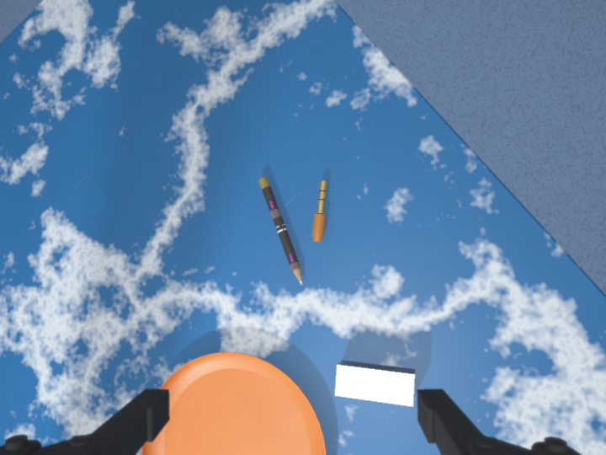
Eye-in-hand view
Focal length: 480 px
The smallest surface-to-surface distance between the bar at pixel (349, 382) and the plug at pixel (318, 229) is 10 cm.
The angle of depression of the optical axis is 75°.
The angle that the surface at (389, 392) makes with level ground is 0°.
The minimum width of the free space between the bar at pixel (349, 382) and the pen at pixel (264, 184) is 7 cm.
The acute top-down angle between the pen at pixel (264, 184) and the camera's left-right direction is 69°.
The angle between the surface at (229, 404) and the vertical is 90°.
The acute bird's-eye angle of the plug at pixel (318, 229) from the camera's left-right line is 83°.
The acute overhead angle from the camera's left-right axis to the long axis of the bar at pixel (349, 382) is 4°.
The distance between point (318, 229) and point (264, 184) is 6 cm.
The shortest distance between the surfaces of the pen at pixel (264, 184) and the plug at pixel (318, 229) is 2 cm.
